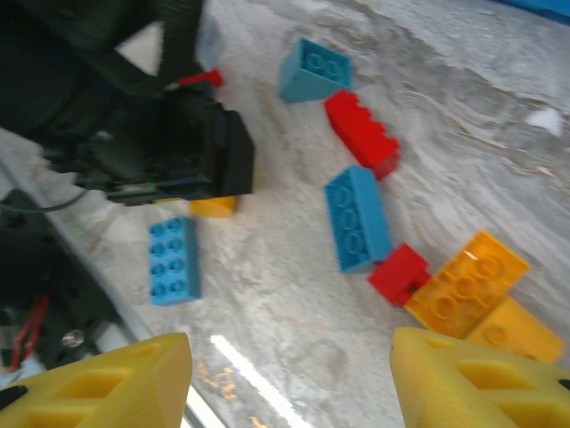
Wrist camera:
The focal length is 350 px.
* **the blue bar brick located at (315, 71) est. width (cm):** 5.7
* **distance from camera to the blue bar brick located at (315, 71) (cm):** 27.1
